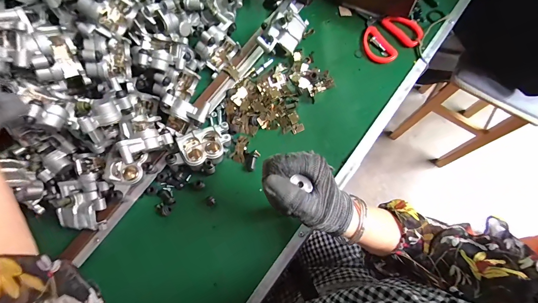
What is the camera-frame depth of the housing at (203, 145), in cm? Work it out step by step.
Edge pixels: (179, 152), (231, 138)
Physical size across the view ≈ 9.0 cm
Size in pixels = √((231 - 179)² + (152 - 138)²) = 54 px
Focal length ≈ 270 px
Distance = focal length × physical size / size in pixels = 270 × 9.0 / 54 = 45.0 cm
